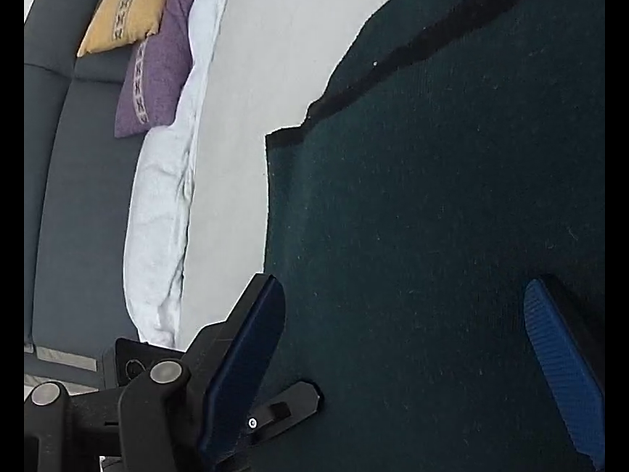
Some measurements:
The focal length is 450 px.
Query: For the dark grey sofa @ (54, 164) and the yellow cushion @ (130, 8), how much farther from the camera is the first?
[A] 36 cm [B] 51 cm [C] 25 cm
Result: C
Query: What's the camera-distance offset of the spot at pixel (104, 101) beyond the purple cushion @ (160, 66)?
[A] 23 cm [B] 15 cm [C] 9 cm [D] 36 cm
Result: D
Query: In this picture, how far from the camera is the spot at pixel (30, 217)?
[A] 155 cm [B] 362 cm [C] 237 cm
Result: A
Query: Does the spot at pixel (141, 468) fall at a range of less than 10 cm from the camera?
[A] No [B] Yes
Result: B
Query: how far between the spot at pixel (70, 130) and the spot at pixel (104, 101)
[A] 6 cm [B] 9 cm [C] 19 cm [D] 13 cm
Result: C
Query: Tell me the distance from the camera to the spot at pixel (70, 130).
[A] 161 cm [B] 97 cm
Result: A
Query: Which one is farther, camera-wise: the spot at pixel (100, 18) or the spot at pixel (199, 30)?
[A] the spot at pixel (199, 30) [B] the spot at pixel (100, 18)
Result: B
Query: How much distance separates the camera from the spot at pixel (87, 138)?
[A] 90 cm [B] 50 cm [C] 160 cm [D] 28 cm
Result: C
